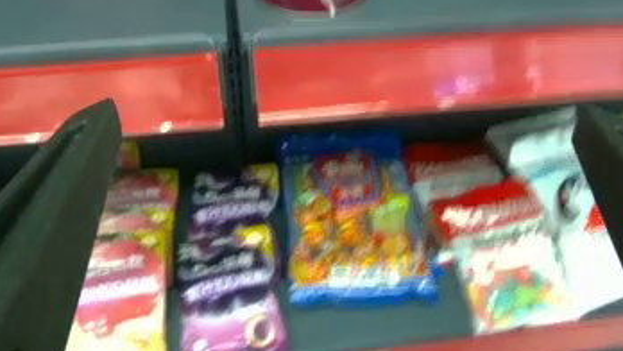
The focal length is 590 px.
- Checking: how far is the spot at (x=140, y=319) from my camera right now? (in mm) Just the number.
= 623
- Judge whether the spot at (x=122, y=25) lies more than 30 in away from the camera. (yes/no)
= No.
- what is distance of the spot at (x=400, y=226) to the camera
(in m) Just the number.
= 0.690
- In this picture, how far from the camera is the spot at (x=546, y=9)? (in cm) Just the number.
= 32.7
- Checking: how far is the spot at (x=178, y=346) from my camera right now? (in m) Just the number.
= 0.618
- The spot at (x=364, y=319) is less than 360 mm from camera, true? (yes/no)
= No.
